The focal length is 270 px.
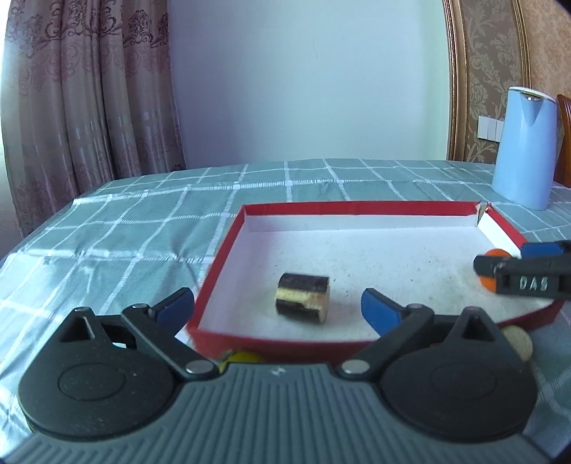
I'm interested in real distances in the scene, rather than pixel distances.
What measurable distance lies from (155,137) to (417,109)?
3.715 feet

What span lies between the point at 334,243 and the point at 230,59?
1.059 m

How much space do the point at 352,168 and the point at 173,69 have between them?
41.26 inches

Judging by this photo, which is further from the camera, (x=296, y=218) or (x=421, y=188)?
(x=421, y=188)

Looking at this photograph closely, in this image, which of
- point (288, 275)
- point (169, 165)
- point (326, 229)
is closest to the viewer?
point (288, 275)

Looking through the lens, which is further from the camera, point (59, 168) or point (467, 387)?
point (59, 168)

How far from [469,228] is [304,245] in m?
0.222

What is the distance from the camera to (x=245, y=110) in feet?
3.551

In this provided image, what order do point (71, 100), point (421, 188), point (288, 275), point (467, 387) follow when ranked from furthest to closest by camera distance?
point (71, 100) > point (421, 188) > point (288, 275) > point (467, 387)

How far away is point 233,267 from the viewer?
24.4 cm

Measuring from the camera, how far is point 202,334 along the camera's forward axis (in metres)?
0.147

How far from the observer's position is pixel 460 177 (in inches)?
18.64

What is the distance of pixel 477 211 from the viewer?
279 millimetres

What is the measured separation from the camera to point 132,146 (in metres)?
0.879

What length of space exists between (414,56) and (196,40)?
945 mm

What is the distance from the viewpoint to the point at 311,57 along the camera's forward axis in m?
0.911

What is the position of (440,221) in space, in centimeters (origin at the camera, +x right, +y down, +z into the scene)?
(20.5, -0.6, 29.1)

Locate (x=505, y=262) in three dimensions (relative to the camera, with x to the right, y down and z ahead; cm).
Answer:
(17.5, 2.8, 14.7)

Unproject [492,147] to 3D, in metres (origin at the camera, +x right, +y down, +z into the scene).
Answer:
(0.848, -0.310, 0.761)

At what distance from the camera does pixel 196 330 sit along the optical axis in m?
0.149

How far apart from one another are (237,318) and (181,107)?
1224 mm

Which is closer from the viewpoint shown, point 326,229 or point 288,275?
point 288,275

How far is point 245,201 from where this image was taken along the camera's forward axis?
15.89 inches
